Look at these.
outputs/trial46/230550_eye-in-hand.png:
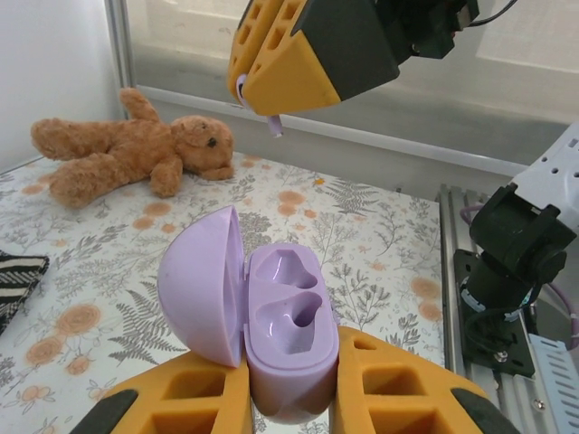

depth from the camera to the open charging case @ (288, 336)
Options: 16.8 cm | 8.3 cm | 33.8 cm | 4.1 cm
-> 8.3 cm
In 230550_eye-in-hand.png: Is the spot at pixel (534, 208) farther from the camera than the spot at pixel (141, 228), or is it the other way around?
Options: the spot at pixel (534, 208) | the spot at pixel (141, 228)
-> the spot at pixel (141, 228)
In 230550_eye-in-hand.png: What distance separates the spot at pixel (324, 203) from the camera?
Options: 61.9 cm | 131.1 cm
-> 61.9 cm
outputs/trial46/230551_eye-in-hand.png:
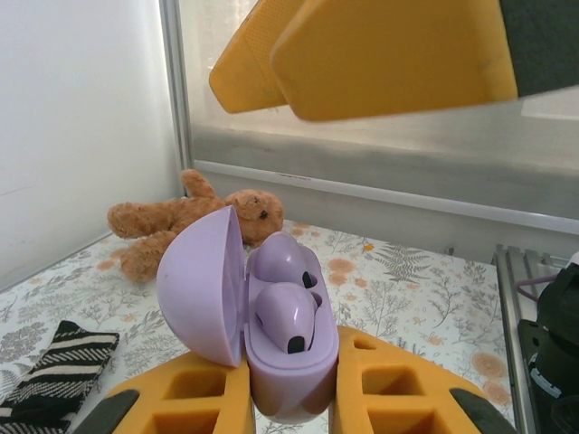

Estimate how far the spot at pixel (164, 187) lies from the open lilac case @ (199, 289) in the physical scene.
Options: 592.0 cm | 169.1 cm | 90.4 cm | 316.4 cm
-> 90.4 cm
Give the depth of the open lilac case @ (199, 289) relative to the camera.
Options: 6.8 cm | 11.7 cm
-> 6.8 cm
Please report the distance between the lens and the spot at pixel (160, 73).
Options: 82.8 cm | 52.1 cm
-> 82.8 cm
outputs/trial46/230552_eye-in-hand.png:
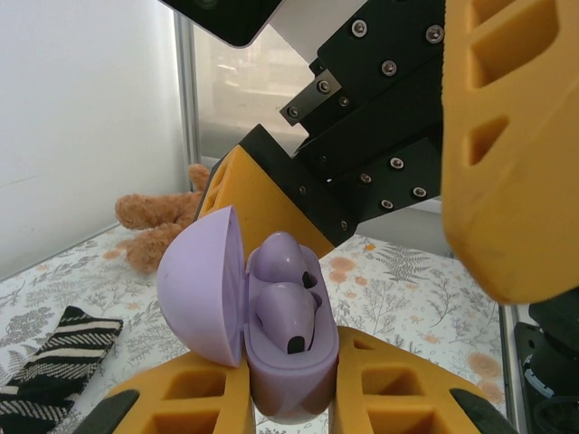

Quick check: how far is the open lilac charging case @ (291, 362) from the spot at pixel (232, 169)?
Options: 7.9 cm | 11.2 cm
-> 7.9 cm
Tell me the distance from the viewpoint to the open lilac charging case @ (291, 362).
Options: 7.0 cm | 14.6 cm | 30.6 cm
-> 7.0 cm
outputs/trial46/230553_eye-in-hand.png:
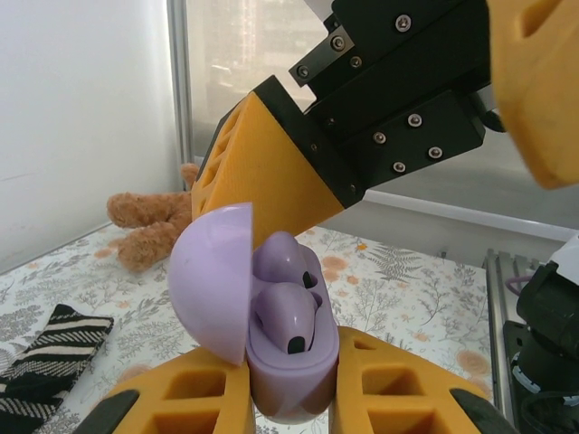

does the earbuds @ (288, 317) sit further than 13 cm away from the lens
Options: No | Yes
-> No
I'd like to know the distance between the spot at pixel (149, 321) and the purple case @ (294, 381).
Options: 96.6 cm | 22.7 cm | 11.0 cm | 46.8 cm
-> 46.8 cm
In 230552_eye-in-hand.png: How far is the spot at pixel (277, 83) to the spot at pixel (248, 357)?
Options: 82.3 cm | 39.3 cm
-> 82.3 cm
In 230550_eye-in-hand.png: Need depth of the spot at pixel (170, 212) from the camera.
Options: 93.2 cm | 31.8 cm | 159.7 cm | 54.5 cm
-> 54.5 cm
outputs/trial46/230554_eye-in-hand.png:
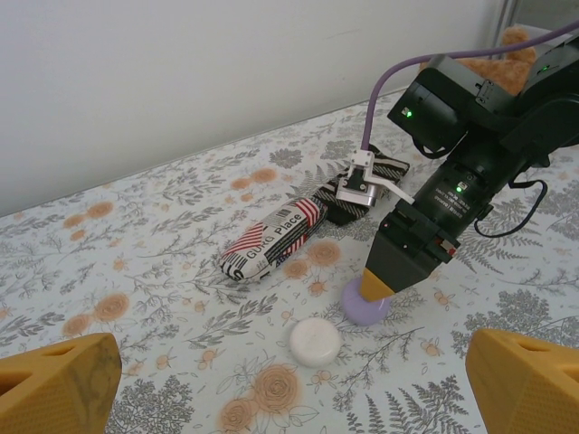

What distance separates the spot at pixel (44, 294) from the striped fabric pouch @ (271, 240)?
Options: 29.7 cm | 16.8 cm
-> 29.7 cm
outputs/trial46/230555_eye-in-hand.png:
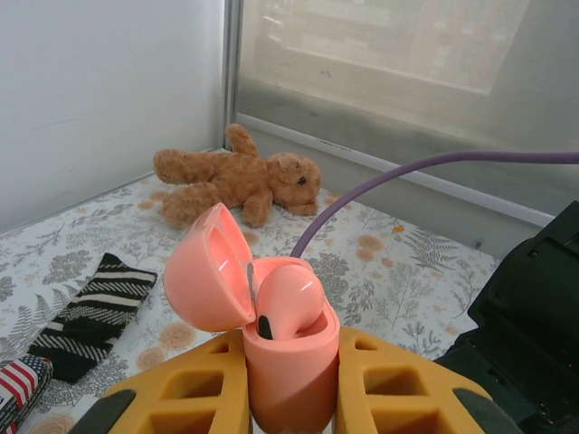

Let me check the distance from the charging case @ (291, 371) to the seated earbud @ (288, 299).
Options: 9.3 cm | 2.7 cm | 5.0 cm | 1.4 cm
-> 1.4 cm
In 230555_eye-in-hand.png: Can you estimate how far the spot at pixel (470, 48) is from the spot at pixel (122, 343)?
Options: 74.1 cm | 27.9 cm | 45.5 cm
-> 74.1 cm
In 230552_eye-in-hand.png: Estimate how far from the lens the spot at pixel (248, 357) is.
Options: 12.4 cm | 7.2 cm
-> 7.2 cm
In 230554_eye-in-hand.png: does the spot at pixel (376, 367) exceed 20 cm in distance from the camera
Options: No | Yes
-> Yes
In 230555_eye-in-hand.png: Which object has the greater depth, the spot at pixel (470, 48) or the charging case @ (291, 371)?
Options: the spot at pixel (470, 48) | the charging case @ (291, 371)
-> the spot at pixel (470, 48)
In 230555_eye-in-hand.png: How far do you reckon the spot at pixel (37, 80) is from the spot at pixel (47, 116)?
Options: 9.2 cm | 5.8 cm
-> 5.8 cm
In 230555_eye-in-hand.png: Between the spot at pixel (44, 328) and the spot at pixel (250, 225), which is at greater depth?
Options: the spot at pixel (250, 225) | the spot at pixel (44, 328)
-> the spot at pixel (250, 225)
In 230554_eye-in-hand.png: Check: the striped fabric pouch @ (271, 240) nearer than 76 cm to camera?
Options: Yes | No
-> Yes
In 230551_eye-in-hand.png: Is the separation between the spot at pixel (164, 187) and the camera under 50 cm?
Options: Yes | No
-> No
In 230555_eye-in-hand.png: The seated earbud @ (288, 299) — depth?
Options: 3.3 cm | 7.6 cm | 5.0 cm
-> 7.6 cm
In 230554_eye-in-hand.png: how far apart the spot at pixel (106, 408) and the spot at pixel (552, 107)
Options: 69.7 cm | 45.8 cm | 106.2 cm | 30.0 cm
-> 30.0 cm
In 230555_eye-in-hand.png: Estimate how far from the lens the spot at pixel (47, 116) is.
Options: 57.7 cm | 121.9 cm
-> 57.7 cm
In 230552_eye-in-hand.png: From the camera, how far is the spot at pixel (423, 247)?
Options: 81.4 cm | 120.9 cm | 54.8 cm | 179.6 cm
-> 81.4 cm
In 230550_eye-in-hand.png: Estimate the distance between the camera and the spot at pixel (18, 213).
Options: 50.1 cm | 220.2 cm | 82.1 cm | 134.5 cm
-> 50.1 cm
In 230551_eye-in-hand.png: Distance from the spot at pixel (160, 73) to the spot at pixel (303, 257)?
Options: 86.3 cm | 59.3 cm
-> 86.3 cm
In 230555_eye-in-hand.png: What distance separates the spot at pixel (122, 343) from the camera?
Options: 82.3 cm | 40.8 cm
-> 40.8 cm
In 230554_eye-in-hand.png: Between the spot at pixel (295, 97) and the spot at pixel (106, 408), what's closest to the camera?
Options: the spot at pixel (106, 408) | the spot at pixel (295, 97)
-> the spot at pixel (106, 408)
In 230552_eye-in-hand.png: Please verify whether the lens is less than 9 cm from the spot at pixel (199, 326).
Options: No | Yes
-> Yes
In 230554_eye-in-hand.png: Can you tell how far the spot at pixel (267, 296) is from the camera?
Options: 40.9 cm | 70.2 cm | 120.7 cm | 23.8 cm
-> 40.9 cm
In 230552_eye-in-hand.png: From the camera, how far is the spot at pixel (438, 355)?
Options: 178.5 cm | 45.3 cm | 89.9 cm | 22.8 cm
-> 45.3 cm
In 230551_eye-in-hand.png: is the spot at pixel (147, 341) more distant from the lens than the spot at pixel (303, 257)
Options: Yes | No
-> Yes
